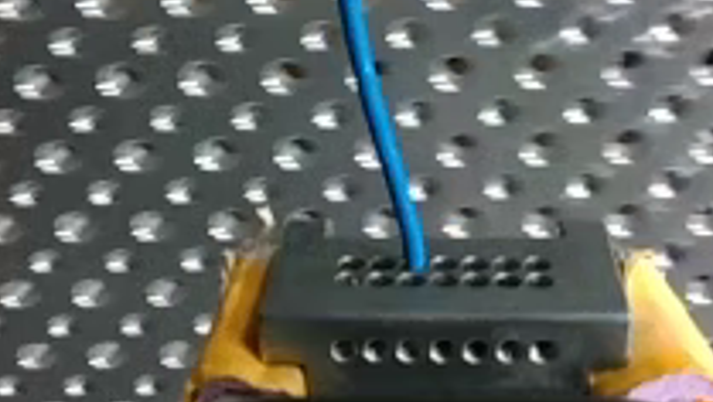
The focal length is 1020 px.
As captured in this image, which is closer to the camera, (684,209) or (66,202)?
(684,209)

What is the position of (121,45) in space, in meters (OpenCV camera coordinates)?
(-0.055, -0.037, 0.245)

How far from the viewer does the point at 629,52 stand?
231 mm

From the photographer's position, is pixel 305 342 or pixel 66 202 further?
pixel 66 202

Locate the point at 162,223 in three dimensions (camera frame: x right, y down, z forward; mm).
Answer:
(-50, 6, 270)

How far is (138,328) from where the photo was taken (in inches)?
11.27

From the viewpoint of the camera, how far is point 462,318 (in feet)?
0.373

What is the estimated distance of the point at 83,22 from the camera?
243 millimetres

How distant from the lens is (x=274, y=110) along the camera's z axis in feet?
0.814

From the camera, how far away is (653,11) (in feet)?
0.737

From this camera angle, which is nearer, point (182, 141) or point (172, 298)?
point (182, 141)

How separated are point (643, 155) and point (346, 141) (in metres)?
0.072

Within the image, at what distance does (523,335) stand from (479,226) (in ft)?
0.470

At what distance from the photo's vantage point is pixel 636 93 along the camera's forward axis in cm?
23.4

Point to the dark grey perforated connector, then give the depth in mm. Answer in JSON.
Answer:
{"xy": [441, 304], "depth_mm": 115}

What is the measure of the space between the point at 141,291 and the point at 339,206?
0.060m

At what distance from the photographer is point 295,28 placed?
0.779 ft

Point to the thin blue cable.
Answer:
(359,22)
